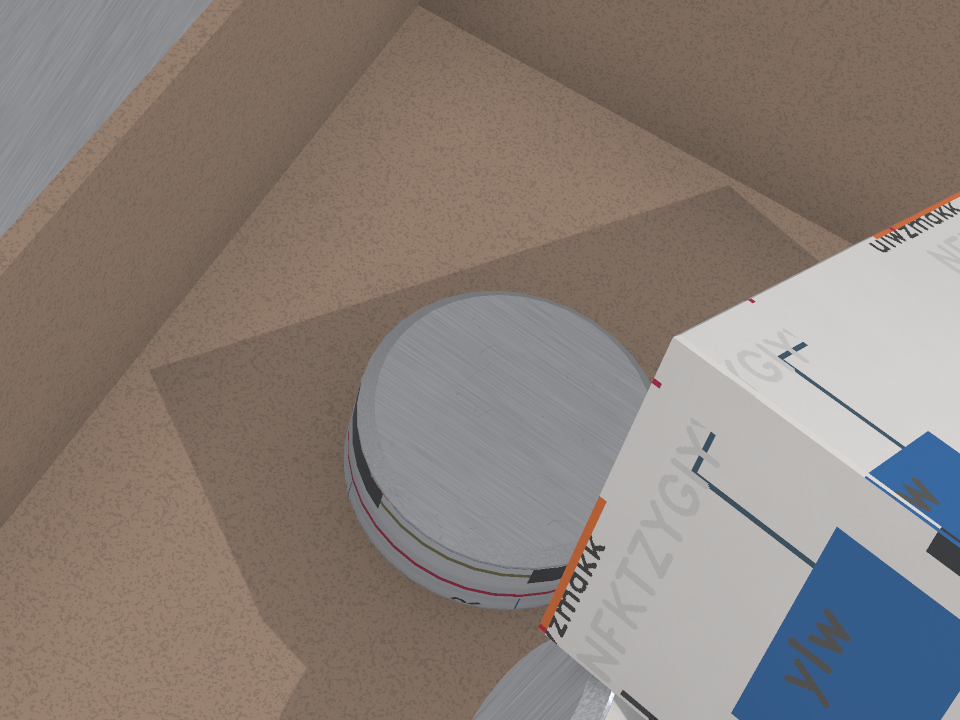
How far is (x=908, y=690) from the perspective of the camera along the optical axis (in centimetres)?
35.0

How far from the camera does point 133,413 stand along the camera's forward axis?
1.711 feet

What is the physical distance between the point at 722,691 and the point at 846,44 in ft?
0.776

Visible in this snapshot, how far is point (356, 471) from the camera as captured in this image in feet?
1.653

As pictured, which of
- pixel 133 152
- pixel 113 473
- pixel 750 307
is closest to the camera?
pixel 750 307

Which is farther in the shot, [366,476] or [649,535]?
[366,476]

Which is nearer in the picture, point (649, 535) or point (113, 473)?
point (649, 535)

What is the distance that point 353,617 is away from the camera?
50.3cm

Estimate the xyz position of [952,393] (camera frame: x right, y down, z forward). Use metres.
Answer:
(0.094, 0.007, 0.375)

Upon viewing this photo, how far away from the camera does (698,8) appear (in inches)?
22.13

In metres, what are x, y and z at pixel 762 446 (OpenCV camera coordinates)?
(0.053, 0.016, 0.355)

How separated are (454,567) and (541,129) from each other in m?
0.171

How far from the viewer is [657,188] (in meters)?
0.600

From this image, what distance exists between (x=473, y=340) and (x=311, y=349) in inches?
2.18

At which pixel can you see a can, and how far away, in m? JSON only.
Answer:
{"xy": [488, 443], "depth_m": 0.498}

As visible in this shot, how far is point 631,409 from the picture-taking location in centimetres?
51.3

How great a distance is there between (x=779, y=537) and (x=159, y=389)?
0.225m

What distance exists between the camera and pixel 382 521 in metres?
0.498
